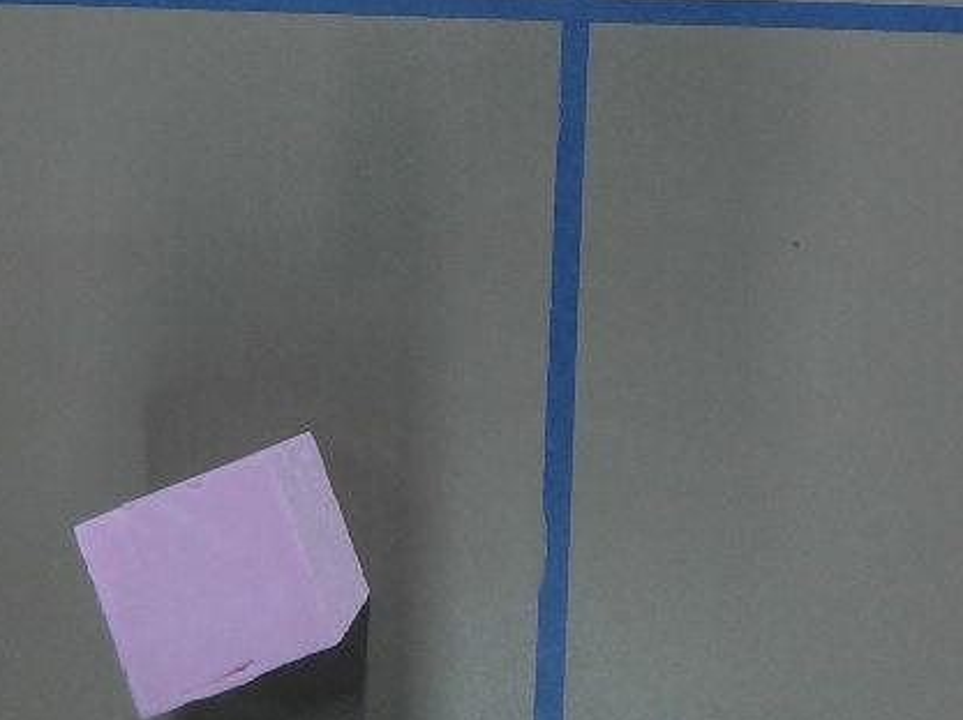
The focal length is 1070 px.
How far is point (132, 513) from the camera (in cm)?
31.7
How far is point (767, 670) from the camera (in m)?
0.367
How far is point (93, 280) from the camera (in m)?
0.386
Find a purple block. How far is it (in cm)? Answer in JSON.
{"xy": [227, 573], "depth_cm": 31.2}
